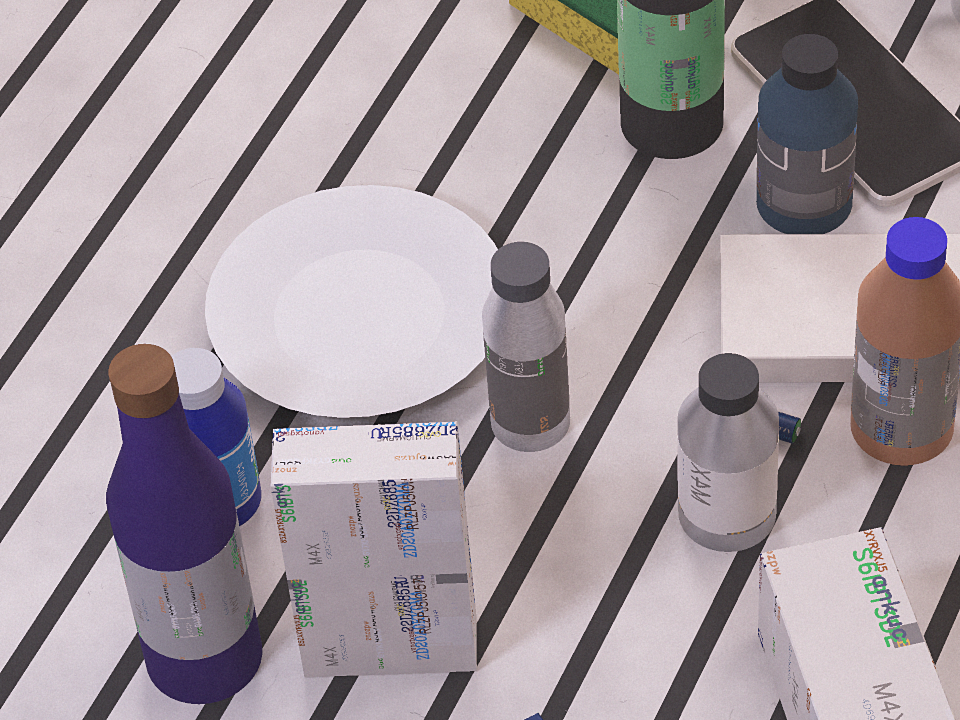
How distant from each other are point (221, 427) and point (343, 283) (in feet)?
0.604

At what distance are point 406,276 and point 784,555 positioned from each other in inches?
12.69

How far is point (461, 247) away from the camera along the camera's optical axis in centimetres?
174.0

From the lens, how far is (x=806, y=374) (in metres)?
1.676

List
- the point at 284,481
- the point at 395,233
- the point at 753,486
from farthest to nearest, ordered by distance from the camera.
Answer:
the point at 395,233
the point at 753,486
the point at 284,481

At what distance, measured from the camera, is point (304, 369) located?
5.583ft

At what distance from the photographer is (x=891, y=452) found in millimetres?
1637

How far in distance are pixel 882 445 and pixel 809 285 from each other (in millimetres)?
110

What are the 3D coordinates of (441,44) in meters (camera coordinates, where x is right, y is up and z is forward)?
(-0.023, 0.189, 1.862)

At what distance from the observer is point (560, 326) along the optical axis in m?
1.600

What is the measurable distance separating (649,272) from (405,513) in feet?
1.053

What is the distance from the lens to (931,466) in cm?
164.2

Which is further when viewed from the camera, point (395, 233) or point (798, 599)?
point (395, 233)

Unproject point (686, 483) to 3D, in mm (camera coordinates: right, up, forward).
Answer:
(105, -63, 1588)

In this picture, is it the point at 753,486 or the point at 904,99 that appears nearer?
the point at 753,486

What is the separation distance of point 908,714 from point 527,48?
0.556 metres

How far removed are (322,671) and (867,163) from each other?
448mm

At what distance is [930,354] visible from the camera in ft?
5.163

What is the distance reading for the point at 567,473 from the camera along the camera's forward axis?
165.2 centimetres

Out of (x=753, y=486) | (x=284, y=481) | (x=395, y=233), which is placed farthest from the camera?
(x=395, y=233)

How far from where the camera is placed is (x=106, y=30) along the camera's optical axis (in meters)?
1.885

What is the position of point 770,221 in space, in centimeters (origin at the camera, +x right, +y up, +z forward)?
(16.3, 7.8, 175.2)
